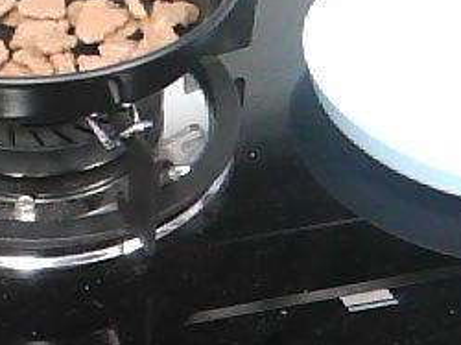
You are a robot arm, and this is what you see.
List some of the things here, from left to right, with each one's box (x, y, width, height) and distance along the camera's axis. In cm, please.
1. brown food piece: [11, 20, 66, 35], 34.2 cm
2. brown food piece: [11, 50, 42, 26], 33.5 cm
3. brown food piece: [50, 52, 27, 22], 33.4 cm
4. brown food piece: [149, 0, 52, 28], 36.3 cm

